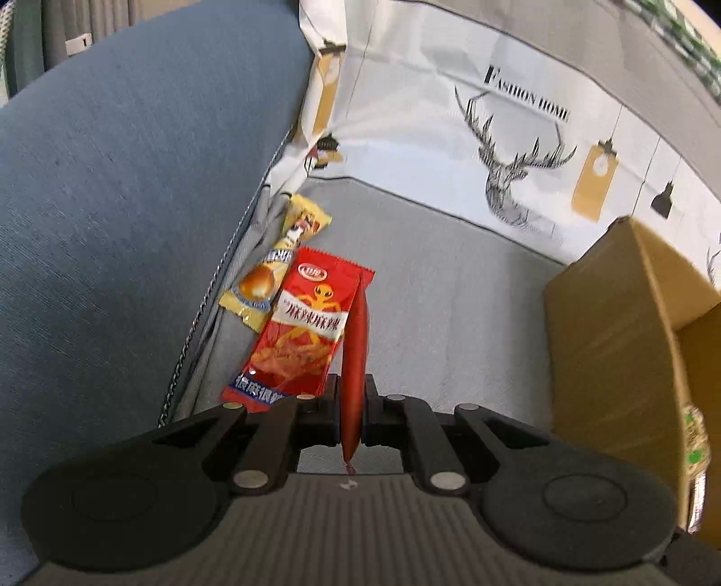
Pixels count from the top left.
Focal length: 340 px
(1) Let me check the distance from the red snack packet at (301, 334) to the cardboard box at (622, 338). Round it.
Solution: 24 cm
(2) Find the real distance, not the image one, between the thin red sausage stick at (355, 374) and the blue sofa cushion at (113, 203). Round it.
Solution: 11 cm
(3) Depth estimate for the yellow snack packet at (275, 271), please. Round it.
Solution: 24 cm
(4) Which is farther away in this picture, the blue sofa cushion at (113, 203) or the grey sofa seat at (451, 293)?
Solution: The grey sofa seat
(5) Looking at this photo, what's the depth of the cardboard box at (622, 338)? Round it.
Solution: 19 cm
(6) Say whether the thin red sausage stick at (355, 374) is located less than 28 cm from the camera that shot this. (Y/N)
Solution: Y
